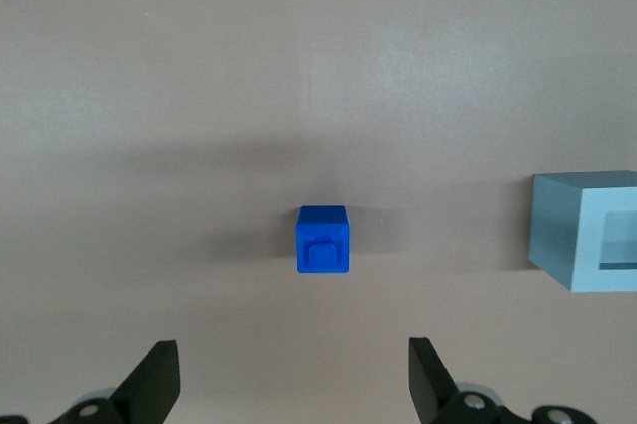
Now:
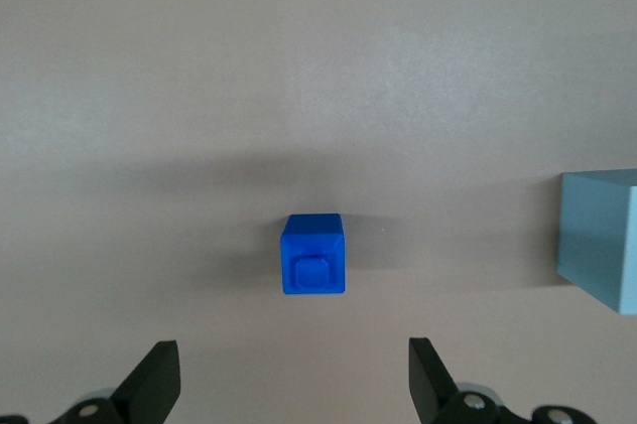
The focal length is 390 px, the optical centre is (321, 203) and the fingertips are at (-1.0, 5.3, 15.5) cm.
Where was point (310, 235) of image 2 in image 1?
[321, 224]
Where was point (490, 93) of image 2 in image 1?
[474, 105]
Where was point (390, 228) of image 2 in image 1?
[387, 218]
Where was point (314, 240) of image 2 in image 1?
[324, 228]
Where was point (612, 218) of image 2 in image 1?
[569, 214]
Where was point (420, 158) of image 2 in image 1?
[414, 160]
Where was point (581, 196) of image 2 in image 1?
[548, 195]
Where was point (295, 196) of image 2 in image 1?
[306, 189]
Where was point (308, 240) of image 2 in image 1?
[319, 228]
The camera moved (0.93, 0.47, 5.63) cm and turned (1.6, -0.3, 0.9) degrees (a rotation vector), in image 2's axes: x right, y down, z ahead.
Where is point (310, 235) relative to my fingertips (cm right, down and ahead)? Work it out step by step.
In image 1: (321, 224)
Lens distortion: small
Corrected for the turn = (321, 224) rotated by (-1.6, 0.3, -0.9) degrees = (323, 235)
Parallax in x = 323 - 310 = 13 px
Pixels from centre = 323 - 321 = 2 px
Depth = (focal length · move right - pixels from centre · move ahead) / parallax = (390 · 0.93 - 2 · 5.63) / 13 = (362.7 - 11.26) / 13 = 351.44 / 13 = 27.0 cm
Right of the camera = (x - centre x) · depth / focal length = (310 - 321) · 27.0 / 390 = -0.8 cm
Down from the camera = (y - centre y) · depth / focal length = (235 - 203) · 27.0 / 390 = 2.2 cm
Offset = (right, down, depth) - fingertips = (-0.8, 2.2, 27.0) - (-1.0, 5.3, 15.5) = (0.2, -3.1, 11.5) cm
Would the fingertips close on that exact spot? no
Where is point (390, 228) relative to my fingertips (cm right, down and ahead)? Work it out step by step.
In image 1: (387, 218)
Lens distortion: small
Corrected for the turn = (387, 218) rotated by (-1.6, 0.3, -0.9) degrees = (390, 228)
Parallax in x = 390 - 390 = 0 px, too small to triangulate
Depth ≈ 33.8 cm
Right of the camera = (x - centre x) · depth / focal length = (390 - 321) · 33.8 / 390 = 6.0 cm
Down from the camera = (y - centre y) · depth / focal length = (228 - 203) · 33.8 / 390 = 2.2 cm
Offset = (right, down, depth) - fingertips = (6.0, 2.2, 33.8) - (-1.0, 5.3, 15.5) = (7.0, -3.1, 18.3) cm
Would the fingertips close on that exact spot? no
